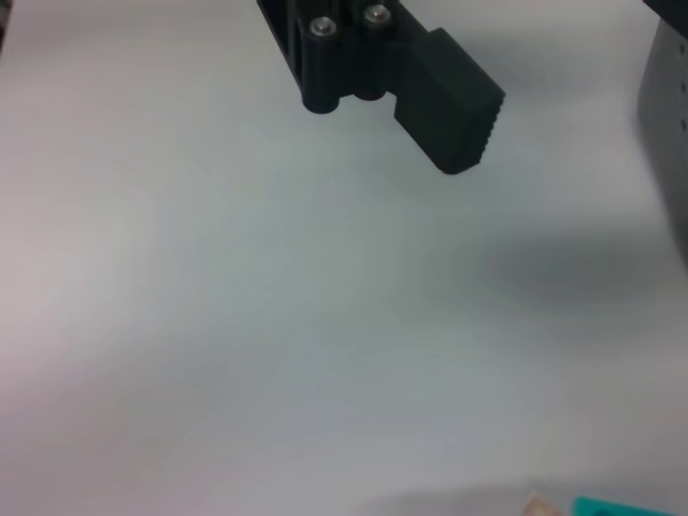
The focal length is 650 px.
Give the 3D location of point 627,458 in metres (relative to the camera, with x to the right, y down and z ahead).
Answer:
(0.094, 0.067, 0.222)

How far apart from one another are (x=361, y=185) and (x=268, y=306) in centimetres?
7.3

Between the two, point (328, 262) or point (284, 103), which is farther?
point (284, 103)

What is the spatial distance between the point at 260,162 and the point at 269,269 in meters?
0.061

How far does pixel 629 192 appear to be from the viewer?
28.1 centimetres

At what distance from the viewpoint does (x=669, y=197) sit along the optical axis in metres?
0.268

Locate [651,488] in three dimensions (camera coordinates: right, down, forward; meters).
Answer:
(0.099, 0.075, 0.216)

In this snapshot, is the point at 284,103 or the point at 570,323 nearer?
the point at 570,323

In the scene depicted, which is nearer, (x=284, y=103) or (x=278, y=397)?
(x=278, y=397)

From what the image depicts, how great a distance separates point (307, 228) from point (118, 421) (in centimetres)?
10.9

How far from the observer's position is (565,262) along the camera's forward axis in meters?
0.266

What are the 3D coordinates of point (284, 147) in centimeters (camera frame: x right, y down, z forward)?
(-3.2, -5.5, 31.5)

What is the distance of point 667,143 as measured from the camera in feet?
0.864

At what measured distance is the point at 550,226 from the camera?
0.276 m

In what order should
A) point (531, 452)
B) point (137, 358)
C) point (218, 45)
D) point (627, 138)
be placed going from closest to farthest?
point (531, 452) < point (137, 358) < point (627, 138) < point (218, 45)

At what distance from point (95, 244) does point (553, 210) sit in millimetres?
202

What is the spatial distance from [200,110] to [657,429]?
0.251 meters

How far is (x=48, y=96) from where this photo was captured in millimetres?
351

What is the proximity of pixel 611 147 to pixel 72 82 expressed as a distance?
278 millimetres

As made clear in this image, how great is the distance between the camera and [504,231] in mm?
277

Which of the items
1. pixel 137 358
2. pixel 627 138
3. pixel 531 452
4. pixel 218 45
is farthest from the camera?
pixel 218 45

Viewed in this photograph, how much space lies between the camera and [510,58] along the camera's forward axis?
333mm

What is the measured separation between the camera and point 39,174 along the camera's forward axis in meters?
0.320
